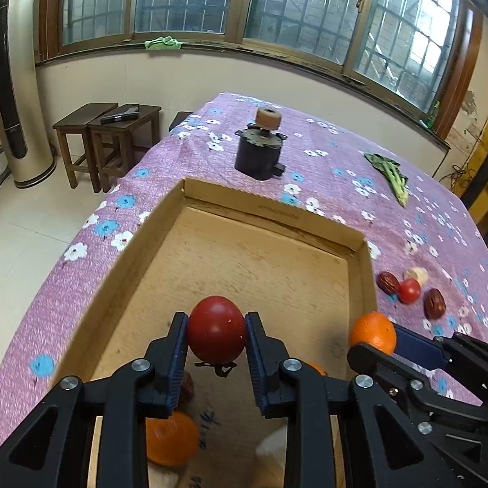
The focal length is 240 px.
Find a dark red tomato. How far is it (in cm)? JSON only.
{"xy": [215, 331], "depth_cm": 10.3}
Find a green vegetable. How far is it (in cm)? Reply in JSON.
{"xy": [387, 167], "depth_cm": 40.4}
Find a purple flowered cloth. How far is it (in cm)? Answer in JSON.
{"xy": [328, 177], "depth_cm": 35.2}
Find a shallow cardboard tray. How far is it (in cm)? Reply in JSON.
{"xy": [293, 266], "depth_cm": 22.8}
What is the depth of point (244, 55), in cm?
88.5
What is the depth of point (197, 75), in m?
1.015
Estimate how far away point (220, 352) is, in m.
0.103
